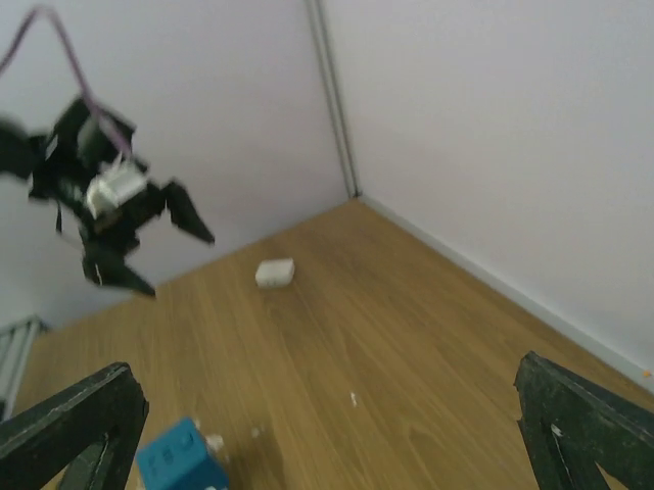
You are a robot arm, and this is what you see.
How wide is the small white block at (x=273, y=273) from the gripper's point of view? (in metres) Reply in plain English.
In reality, the small white block at (x=273, y=273) is 0.073 m wide.
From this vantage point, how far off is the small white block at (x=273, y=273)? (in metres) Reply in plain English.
From the viewpoint of this photo, the small white block at (x=273, y=273) is 0.710 m away.
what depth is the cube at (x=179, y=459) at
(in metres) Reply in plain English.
The scene depth at the cube at (x=179, y=459) is 0.370 m.
